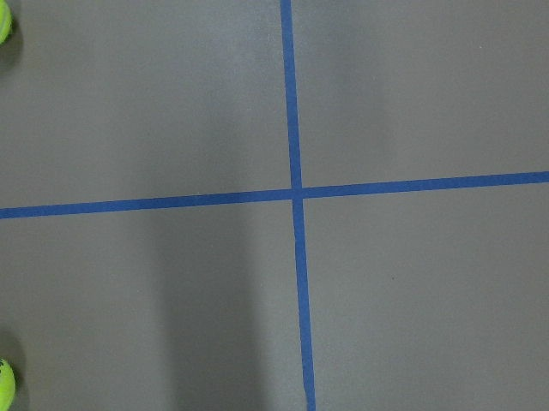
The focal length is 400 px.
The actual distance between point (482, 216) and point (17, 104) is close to 45.7 centimeters.
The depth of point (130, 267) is 38.0 centimeters.
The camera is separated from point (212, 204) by 37.6 centimeters.
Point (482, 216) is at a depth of 36.3 centimeters.
